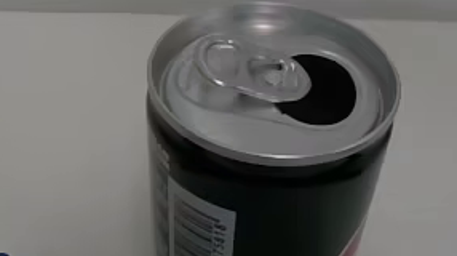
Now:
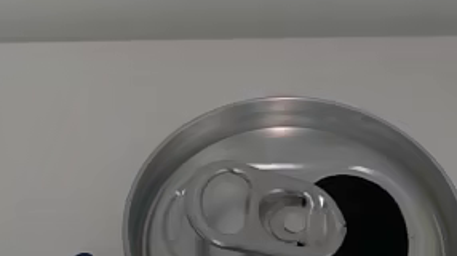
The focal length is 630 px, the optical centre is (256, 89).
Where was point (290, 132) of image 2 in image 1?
[270, 28]
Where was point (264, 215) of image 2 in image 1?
[251, 72]
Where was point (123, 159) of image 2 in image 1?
[115, 108]
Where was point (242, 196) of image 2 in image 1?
[234, 58]
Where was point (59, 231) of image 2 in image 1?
[58, 162]
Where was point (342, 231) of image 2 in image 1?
[308, 85]
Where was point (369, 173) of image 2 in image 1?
[329, 54]
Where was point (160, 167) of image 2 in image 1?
[173, 42]
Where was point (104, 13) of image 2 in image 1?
out of view
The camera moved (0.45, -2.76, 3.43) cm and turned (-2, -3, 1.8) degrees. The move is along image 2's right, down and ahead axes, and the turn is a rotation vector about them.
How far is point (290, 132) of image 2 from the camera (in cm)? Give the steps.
Same point in image 1: (270, 28)
Lens distortion: small
With the camera's turn undone = (270, 28) rotated by (2, 3, -1.8) degrees = (301, 5)
Parallax in y = 5 - 132 = -127 px
Pixels from centre = 5 - 89 = -84 px
Depth = (focal length * move down - pixels from centre * move ahead) / parallax = (630 * (-2.76) - (-84) * 3.43) / (-127) = (-1738.8 - (-288.12)) / (-127) = -1450.68 / (-127) = 11.4 cm
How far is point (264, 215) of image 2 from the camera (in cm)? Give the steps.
Same point in image 1: (251, 72)
Lens distortion: small
With the camera's turn undone = (251, 72) rotated by (2, 3, -1.8) degrees = (283, 50)
Parallax in y = 50 - 215 = -165 px
Pixels from centre = 50 - 89 = -39 px
Depth = (focal length * move down - pixels from centre * move ahead) / parallax = (630 * (-2.76) - (-39) * 3.43) / (-165) = (-1738.8 - (-133.77)) / (-165) = -1605.03 / (-165) = 9.7 cm
